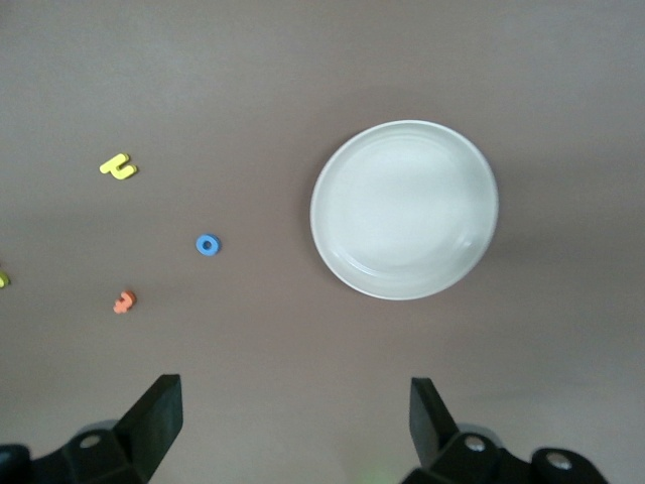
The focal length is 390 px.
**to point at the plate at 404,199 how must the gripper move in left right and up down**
101mm right, 77mm up

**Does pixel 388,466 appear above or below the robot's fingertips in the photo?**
Below

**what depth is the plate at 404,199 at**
Approx. 431mm

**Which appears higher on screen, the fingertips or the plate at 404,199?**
The plate at 404,199

